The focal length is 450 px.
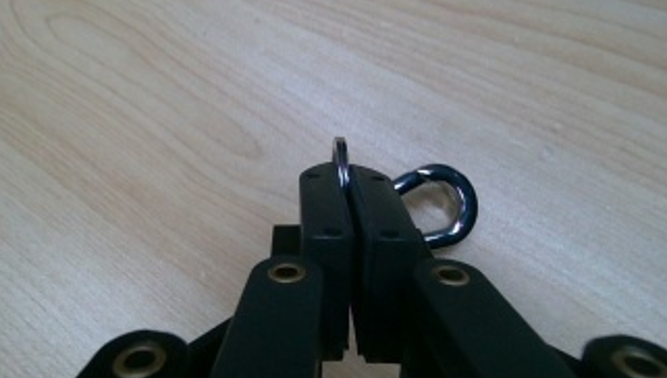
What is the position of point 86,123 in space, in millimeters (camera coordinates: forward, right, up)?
(147, -84, 22)

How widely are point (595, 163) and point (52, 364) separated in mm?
166

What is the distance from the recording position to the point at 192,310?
12.5cm

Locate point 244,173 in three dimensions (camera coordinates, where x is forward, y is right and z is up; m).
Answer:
(0.139, -0.028, 0.005)

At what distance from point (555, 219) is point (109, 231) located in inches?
5.18

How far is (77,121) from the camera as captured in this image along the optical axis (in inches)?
5.80

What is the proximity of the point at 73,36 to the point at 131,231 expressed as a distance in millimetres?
82

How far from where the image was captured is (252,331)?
60mm

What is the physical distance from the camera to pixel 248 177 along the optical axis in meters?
0.139

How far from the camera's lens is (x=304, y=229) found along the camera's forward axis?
81 millimetres

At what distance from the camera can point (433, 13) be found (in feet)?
0.518

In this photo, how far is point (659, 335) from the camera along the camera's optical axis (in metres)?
0.121

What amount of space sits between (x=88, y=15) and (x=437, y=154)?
0.137 meters

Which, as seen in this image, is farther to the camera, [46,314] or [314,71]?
[314,71]

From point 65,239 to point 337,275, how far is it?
0.099 meters

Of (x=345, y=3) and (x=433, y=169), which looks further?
(x=345, y=3)

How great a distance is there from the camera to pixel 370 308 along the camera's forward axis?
0.079 m

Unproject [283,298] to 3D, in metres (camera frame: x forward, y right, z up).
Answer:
(0.067, -0.008, -0.016)

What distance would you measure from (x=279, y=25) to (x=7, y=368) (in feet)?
0.446

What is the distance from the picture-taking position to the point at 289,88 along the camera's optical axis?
149mm
